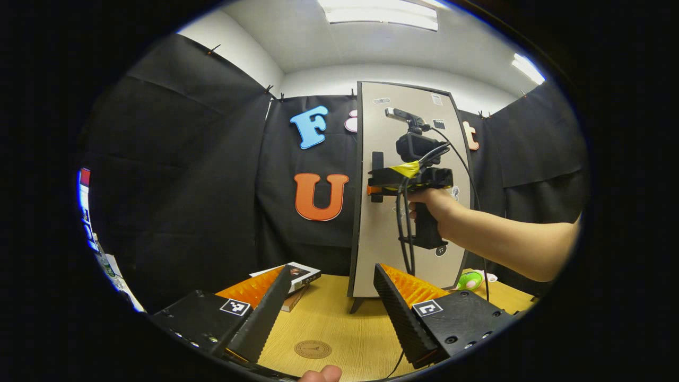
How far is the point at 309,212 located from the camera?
899 mm

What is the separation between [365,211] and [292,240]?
593mm

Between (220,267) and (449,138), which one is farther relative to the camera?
(220,267)

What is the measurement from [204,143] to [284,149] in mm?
500

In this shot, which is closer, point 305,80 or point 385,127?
point 385,127

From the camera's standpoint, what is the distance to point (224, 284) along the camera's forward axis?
672 millimetres

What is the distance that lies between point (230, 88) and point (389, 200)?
1.117 m

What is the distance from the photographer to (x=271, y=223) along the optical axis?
91.2 cm

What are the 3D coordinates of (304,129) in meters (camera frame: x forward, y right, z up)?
(1.027, -0.218, 0.469)

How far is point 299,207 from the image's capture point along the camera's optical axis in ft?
2.985

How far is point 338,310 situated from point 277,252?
0.565 m

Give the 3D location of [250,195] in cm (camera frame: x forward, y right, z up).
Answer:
(87.9, -49.9, -1.7)

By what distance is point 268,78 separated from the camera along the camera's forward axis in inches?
49.27

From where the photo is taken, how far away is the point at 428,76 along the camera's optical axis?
3.656 ft

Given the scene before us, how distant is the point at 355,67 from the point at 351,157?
4.210 ft

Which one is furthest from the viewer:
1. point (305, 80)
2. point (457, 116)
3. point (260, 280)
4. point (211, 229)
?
point (305, 80)

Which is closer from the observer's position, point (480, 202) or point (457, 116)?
point (457, 116)

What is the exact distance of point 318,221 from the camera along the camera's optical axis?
0.886 m

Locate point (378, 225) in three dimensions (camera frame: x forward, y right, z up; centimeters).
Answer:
(45.7, 11.5, -10.3)

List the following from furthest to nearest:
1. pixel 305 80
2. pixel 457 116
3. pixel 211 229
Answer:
pixel 305 80, pixel 211 229, pixel 457 116

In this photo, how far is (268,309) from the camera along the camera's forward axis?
0.082m

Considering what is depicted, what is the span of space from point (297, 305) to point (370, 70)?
6.787ft

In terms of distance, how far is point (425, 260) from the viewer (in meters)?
0.428
